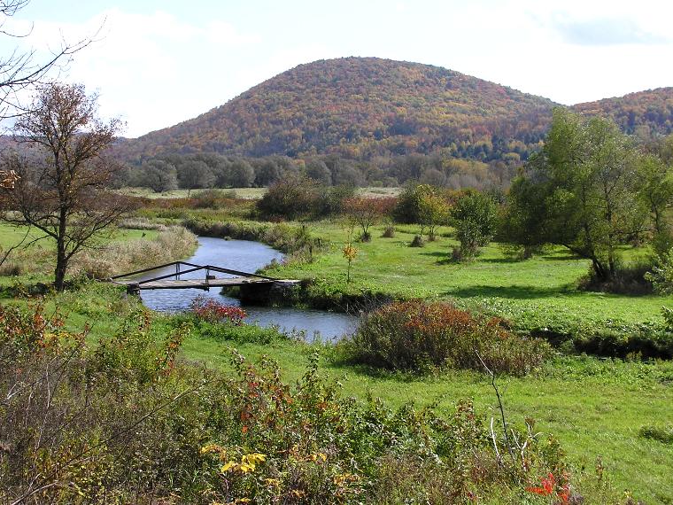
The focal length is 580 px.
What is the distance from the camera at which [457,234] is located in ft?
126

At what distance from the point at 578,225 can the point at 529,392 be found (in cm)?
1578

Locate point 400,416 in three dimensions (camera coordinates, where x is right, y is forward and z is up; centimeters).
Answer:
(87, 777, -222)

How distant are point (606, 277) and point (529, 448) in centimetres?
2079

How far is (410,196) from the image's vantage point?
5572cm

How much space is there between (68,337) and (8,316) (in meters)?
1.45

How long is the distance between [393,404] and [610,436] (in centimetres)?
377

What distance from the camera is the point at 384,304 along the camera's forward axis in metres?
18.5

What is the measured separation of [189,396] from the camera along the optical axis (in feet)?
25.0

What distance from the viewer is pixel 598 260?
26.0 m

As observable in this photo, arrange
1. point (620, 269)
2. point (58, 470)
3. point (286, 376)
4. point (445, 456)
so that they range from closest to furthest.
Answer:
1. point (58, 470)
2. point (445, 456)
3. point (286, 376)
4. point (620, 269)

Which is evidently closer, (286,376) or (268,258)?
(286,376)

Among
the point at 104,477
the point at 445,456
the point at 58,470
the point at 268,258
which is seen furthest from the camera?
the point at 268,258

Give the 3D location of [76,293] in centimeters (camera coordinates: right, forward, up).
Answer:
(-870, 1939, -138)

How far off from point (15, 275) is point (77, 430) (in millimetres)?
20071

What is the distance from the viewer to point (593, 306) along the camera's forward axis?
20034 millimetres

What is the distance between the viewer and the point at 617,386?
12.6 m

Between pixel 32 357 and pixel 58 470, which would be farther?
pixel 32 357

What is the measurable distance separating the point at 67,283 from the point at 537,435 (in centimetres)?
1785

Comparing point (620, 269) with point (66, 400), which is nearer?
point (66, 400)

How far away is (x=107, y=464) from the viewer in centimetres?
544

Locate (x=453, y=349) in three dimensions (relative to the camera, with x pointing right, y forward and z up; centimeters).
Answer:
(294, 1442, -243)

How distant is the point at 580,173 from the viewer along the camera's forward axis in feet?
83.3
